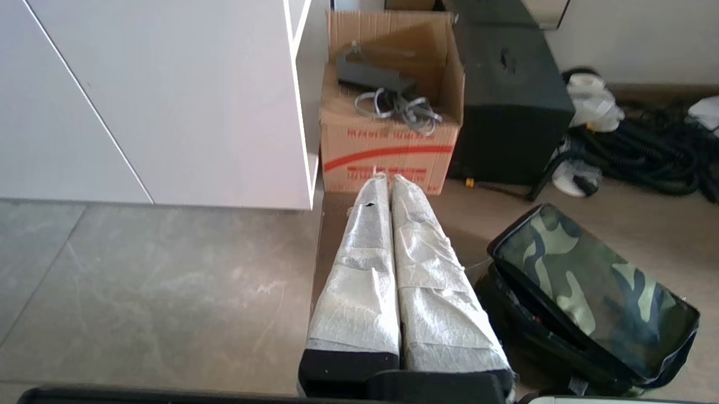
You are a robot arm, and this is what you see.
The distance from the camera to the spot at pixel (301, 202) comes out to 81.8 cm.
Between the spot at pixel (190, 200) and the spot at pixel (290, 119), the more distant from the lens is the spot at pixel (190, 200).
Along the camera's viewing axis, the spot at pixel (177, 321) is 77.1 cm out.
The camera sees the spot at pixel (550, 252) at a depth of 68.7 cm.
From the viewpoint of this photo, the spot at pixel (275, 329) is 76.9 cm away.
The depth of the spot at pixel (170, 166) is 74.0 cm.
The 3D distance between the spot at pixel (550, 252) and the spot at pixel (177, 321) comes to 73.5 cm.
